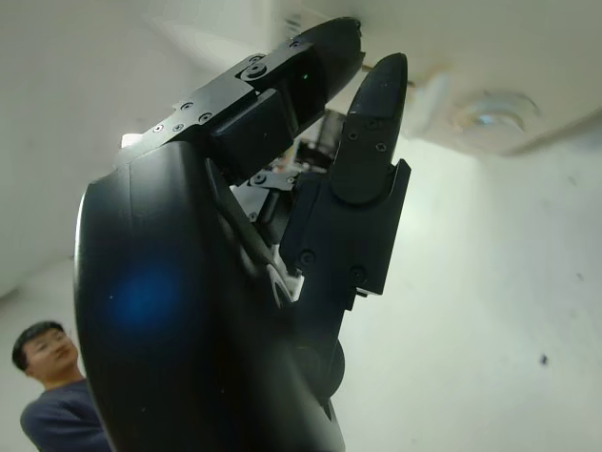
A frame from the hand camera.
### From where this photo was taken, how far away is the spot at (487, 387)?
15.5 cm

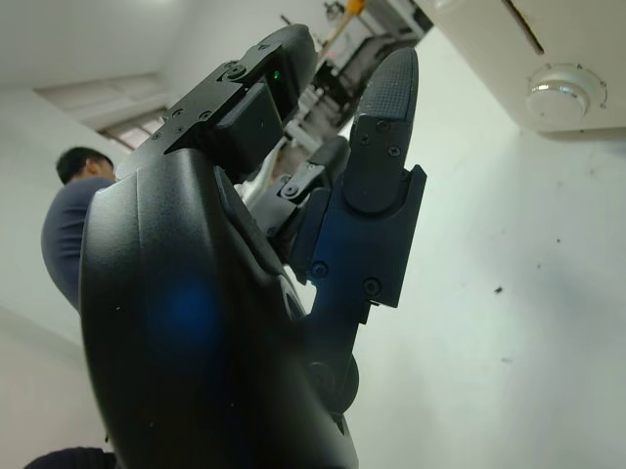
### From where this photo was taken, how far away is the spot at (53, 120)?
265.3 cm

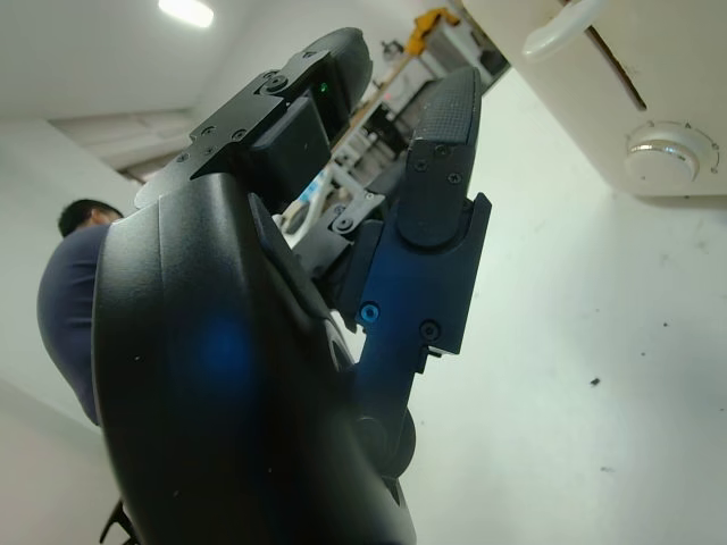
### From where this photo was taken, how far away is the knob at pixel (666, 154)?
14.6 cm

